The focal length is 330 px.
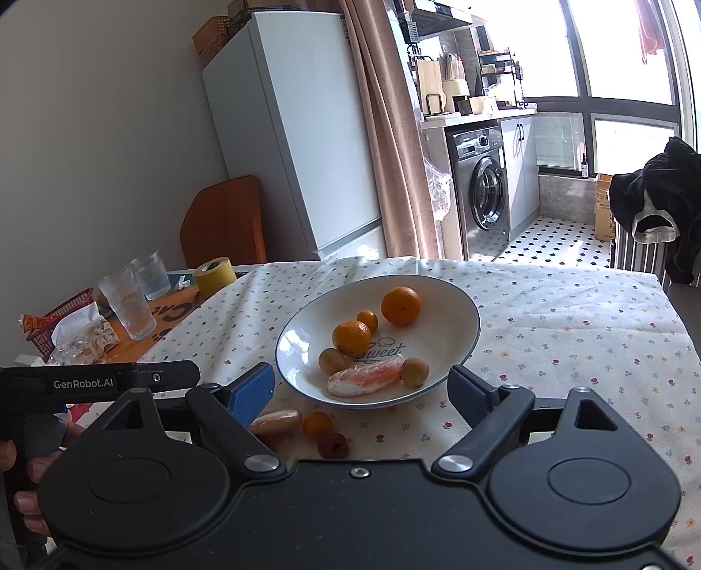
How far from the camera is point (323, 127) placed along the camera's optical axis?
3.386 ft

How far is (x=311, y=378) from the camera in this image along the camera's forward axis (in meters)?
0.317

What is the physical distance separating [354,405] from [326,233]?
93.3 cm

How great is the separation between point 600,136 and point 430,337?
2.635 meters

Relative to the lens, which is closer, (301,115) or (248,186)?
(301,115)

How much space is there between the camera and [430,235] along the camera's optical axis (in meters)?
1.376

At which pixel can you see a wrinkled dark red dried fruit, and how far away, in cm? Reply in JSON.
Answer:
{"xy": [333, 446], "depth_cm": 23.9}

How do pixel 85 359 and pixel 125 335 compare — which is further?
pixel 125 335

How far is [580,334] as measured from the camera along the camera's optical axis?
282 millimetres

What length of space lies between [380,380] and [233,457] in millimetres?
236

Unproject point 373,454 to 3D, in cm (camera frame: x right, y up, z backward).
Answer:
(1.8, -13.5, -23.7)

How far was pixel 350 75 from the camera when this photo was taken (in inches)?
41.09

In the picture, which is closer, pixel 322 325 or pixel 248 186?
pixel 322 325

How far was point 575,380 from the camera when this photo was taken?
23.6 cm

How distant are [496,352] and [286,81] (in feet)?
3.265

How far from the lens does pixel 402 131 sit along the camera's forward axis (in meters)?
1.178

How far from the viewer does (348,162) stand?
1135 millimetres

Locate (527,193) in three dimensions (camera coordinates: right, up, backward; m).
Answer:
(1.332, 0.695, -2.173)
